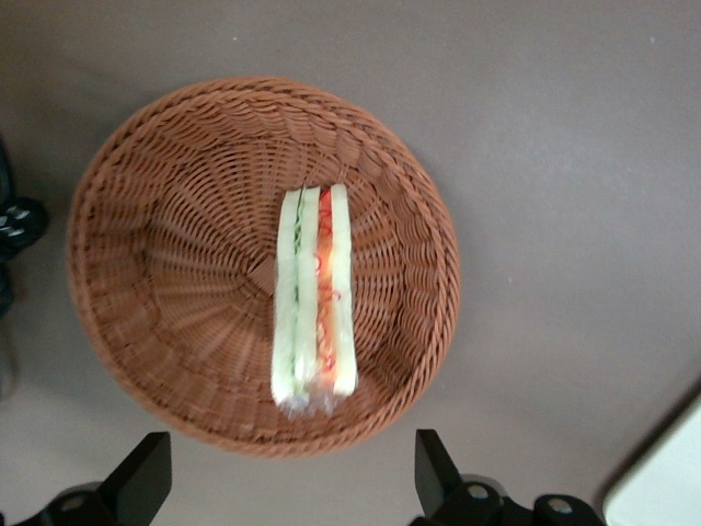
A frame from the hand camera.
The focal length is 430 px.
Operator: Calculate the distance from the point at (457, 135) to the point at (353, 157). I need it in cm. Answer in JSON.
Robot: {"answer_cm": 8.3}
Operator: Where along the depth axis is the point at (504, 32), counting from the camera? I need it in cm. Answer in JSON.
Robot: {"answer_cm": 30.0}
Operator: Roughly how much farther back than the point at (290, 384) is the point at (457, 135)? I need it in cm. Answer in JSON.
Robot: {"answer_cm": 7.6}
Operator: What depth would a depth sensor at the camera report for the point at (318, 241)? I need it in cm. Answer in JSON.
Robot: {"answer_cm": 28.3}
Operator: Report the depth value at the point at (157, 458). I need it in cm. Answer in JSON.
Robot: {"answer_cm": 13.2}
